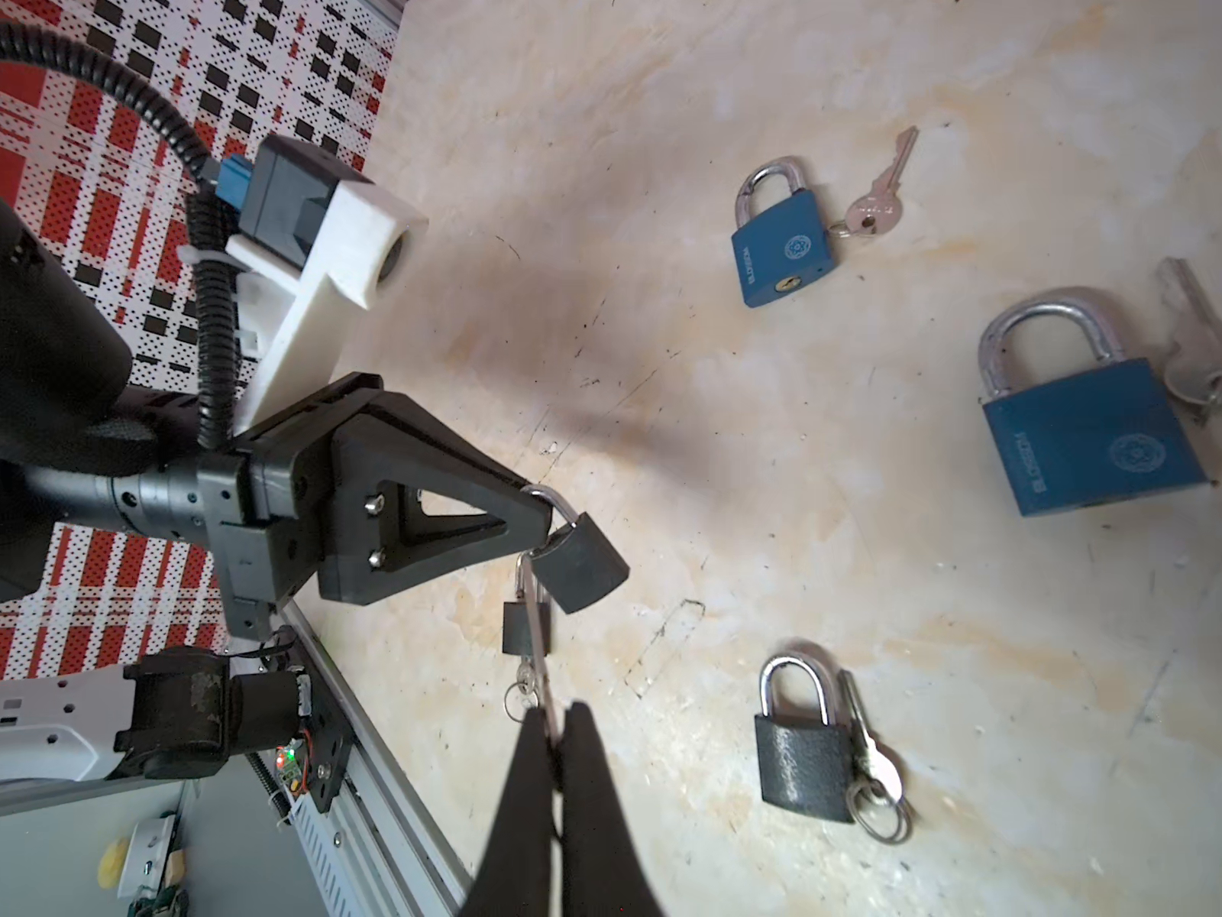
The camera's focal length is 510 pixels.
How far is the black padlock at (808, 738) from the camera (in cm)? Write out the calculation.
True span ≈ 3.2 cm
Endpoints: (757, 743), (850, 734)
Apparent span = sqrt((850 - 757)^2 + (743 - 734)^2) = 93 px
Distance = focal length * true span / apparent span = 510 * 3.2 / 93 = 17.5 cm
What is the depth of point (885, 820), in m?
0.173
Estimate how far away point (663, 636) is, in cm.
24.5
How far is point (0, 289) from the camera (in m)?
0.142
